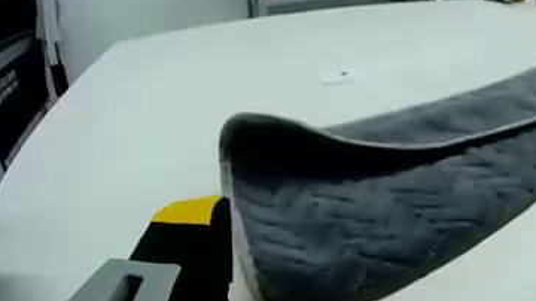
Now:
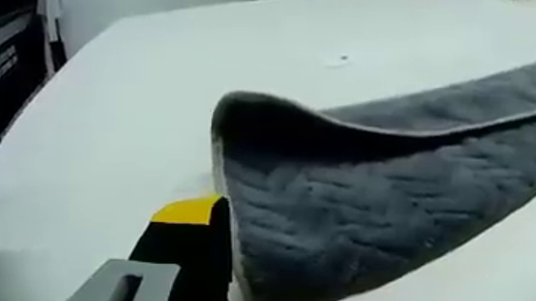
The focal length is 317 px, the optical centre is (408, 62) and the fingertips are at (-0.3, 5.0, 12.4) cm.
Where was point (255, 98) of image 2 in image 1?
[262, 119]
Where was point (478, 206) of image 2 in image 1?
[479, 214]
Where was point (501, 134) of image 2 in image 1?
[500, 143]
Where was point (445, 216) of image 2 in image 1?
[448, 225]
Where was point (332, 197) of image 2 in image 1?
[337, 212]
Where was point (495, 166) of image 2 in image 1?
[494, 174]
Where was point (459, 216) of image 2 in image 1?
[461, 224]
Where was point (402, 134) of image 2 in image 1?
[404, 148]
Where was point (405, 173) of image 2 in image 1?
[408, 186]
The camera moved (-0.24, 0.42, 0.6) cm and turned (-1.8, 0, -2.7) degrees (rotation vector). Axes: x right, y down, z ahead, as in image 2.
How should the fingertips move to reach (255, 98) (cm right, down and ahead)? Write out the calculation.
Same point in image 1: (262, 119)
Lens distortion: too large to triangulate
Depth by eye ≈ 17.8 cm
Right of the camera ≈ -9.4 cm
Down from the camera ≈ 2.2 cm
Offset = (right, down, depth) - fingertips = (-9.4, 2.2, 17.8) - (-0.3, 5.0, 12.4) = (-9.1, -2.8, 5.4) cm
Between the fingers? no
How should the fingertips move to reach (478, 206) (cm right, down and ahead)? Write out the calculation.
Same point in image 1: (479, 214)
Lens distortion: too large to triangulate
Depth by eye ≈ 16.4 cm
Right of the camera ≈ 4.0 cm
Down from the camera ≈ 8.2 cm
Offset = (right, down, depth) - fingertips = (4.0, 8.2, 16.4) - (-0.3, 5.0, 12.4) = (4.3, 3.2, 4.0) cm
Between the fingers? no
